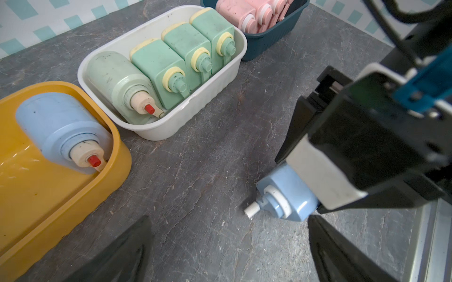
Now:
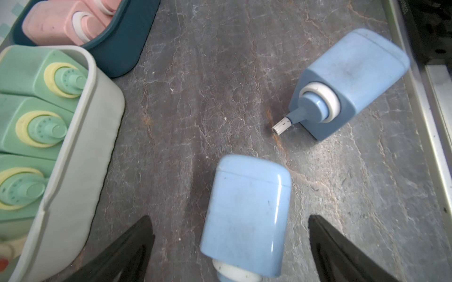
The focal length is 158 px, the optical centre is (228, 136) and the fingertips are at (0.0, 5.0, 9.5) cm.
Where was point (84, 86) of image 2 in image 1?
[234, 57]
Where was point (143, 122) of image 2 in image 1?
[237, 96]
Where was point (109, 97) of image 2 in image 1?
[234, 70]
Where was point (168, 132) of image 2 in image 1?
[250, 113]
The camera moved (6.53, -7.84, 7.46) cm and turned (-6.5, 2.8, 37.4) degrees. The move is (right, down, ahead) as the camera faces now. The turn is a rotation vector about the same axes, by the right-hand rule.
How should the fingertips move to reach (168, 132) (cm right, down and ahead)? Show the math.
In image 1: (250, 113)
Lens distortion: small
Without the rotation = (250, 113) rotated by (6.5, -2.8, -37.4) degrees = (219, 89)
Parallax in x = 219 - 168 = 51 px
Pixels from centre = 219 - 228 = -9 px
Depth = (focal length * move right - pixels from centre * move ahead) / parallax = (158 * 6.53 - (-9) * 7.46) / 51 = (1031.74 - (-67.14)) / 51 = 1098.88 / 51 = 21.5 cm
Right of the camera = (x - centre x) * depth / focal length = (168 - 228) * 21.5 / 158 = -8.2 cm
Down from the camera = (y - centre y) * depth / focal length = (132 - 136) * 21.5 / 158 = -0.5 cm
Offset = (right, down, depth) - fingertips = (-8.2, -0.5, 21.5) - (0.0, 5.0, 9.5) = (-8.2, -5.5, 12.0) cm
If I closed now, would that point be between the fingertips? no
